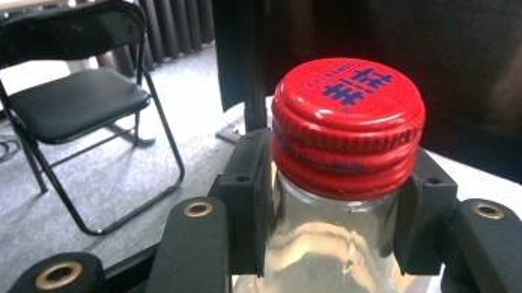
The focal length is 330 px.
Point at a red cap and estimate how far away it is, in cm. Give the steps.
Pixel: (348, 105)
Edge pixels: (273, 126), (420, 131)
Size in pixels = √((420 − 273)² + (131 − 126)²) = 147 px
True size ≈ 3.3 cm
Depth = focal length × true size / size in pixels = 330 × 3.3 / 147 = 7.4 cm
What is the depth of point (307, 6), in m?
1.36
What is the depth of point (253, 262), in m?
0.08
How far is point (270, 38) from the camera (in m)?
1.49
